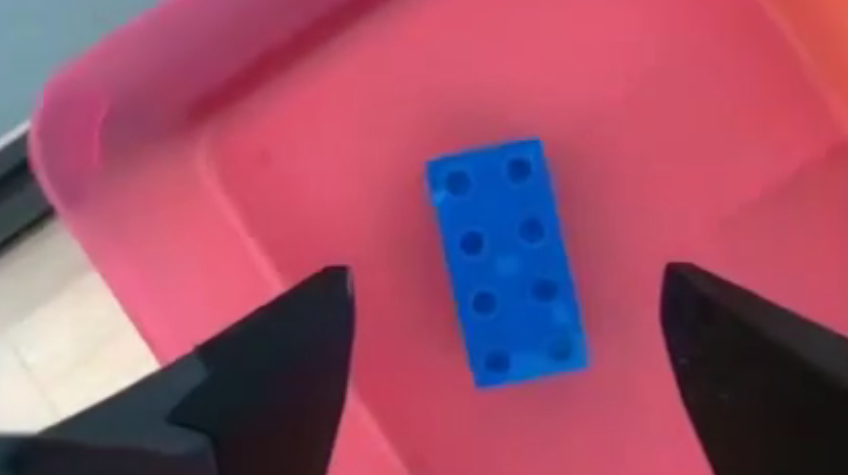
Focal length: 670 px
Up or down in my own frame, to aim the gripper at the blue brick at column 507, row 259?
Down
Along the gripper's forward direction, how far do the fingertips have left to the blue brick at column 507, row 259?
Approximately 0.059 meters
